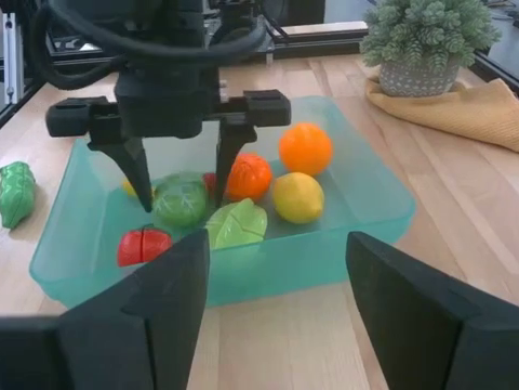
The horizontal direction the lemon located at (297, 191) must move in the image to reach the tan cloth located at (480, 113) is right.
Toward the lemon located at (297, 191), the tan cloth located at (480, 113) must move in the image in this vertical direction: down.
